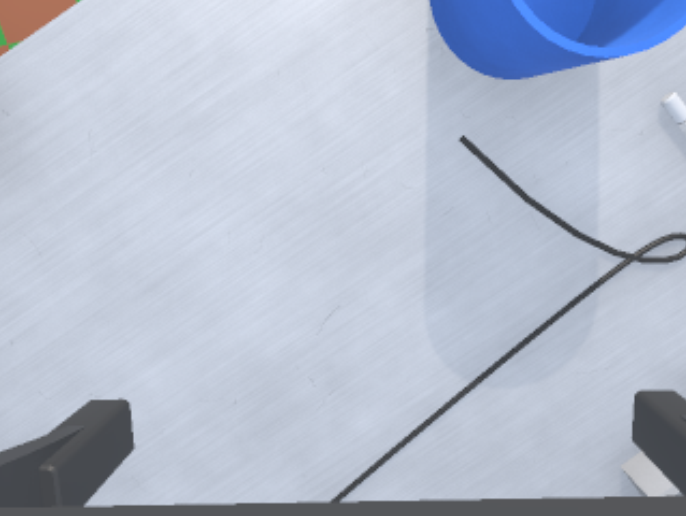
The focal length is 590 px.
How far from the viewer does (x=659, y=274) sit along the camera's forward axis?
0.989 feet

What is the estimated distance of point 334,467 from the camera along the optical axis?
0.314m

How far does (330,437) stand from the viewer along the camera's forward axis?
0.310m

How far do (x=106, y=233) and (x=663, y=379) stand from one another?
0.982 ft

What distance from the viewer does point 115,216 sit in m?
0.279

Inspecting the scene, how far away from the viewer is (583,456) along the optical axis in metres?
0.322

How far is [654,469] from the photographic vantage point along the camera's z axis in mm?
307

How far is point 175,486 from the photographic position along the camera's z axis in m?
0.310

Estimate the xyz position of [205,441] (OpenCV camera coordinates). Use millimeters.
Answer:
(-70, 95, 306)

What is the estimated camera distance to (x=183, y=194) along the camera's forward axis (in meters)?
0.279

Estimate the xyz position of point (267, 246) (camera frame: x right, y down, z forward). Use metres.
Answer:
(-0.036, -0.005, 0.286)

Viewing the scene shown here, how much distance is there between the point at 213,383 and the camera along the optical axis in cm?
29.9

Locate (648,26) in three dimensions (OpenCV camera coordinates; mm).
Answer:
(108, -81, 205)
